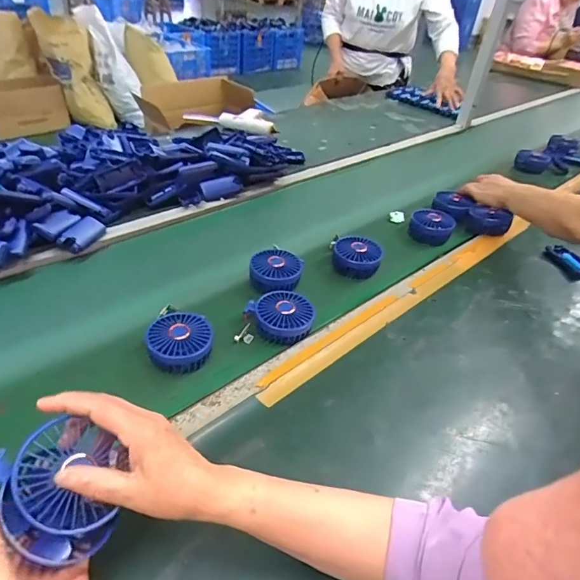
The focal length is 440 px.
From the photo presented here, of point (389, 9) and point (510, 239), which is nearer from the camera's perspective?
point (510, 239)

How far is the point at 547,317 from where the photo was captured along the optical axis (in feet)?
2.490

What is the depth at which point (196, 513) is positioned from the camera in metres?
0.334

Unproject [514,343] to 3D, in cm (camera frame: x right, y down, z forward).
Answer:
(35.0, 8.6, 69.7)

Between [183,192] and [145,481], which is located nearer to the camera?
[145,481]

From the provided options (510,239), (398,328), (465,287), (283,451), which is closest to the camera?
(283,451)

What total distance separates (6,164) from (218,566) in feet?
2.377

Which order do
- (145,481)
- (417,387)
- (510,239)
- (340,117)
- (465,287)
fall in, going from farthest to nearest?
1. (340,117)
2. (510,239)
3. (465,287)
4. (417,387)
5. (145,481)

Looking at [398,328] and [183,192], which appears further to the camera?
[183,192]

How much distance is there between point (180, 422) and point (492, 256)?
2.168ft

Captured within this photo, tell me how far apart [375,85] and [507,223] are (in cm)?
101.8

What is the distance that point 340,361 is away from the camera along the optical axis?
614 millimetres

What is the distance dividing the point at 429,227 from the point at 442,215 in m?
0.067

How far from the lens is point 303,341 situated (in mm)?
642

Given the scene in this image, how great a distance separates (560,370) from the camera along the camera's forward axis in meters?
0.669

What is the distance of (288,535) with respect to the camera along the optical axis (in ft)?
1.158

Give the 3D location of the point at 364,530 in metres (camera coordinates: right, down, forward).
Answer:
(0.063, 0.206, 0.368)

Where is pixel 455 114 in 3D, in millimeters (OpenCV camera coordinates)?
(551, -584, 1534)

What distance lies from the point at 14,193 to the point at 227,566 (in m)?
0.666

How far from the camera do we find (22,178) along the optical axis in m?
0.755

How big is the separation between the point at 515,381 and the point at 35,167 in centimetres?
87.4

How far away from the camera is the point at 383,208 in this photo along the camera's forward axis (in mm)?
1387

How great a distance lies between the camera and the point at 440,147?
1.348 meters
